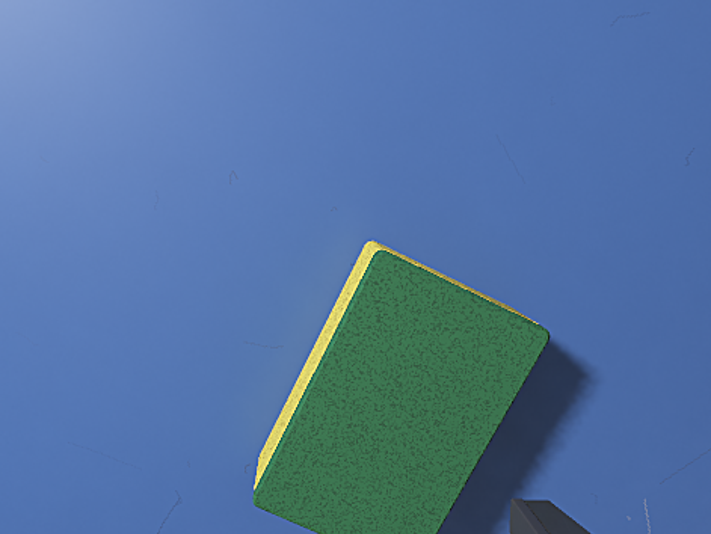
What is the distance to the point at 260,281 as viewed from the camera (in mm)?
231

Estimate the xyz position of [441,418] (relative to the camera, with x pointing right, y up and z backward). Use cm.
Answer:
(2.9, -5.2, -20.8)

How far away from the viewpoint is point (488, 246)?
0.237m

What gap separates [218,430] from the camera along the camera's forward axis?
0.782 feet

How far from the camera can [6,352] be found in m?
0.227

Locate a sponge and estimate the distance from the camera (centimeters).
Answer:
(394, 408), 20.6 centimeters

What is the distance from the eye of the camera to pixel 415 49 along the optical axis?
0.735 ft

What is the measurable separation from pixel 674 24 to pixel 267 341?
0.186 m

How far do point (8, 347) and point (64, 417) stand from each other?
3.5cm

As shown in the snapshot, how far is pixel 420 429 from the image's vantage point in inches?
8.17

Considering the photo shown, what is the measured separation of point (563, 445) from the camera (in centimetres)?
25.1

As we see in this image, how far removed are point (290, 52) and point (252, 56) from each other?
14mm

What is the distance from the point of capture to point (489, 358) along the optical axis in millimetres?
206

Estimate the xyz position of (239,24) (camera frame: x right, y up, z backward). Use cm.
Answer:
(-4.1, 8.5, -21.8)

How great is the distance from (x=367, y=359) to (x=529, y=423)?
87mm
